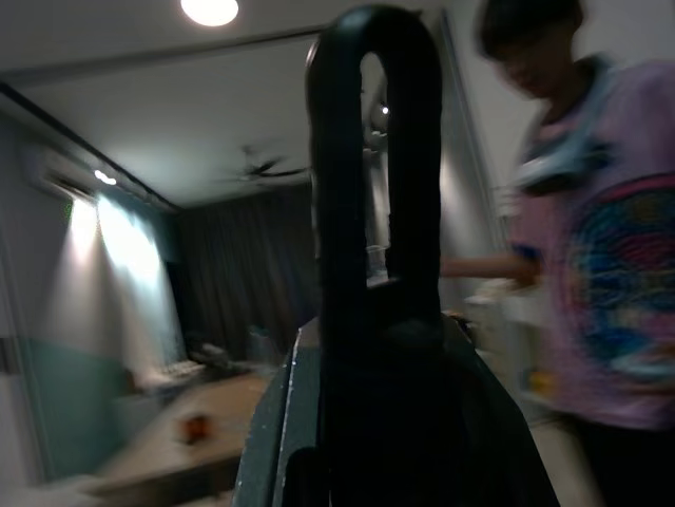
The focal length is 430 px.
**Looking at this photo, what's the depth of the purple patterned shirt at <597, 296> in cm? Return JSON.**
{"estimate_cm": 82.0}

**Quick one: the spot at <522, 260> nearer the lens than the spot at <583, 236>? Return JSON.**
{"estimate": false}

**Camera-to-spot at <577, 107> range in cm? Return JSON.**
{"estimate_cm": 85.6}

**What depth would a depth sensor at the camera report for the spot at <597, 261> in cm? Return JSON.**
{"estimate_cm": 81.9}

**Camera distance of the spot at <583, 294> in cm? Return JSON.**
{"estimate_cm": 84.2}

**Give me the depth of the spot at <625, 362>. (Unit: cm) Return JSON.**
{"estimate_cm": 77.5}

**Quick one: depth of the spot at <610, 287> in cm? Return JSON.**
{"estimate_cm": 80.3}

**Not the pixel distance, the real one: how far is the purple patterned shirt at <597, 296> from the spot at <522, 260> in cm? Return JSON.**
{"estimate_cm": 23.4}

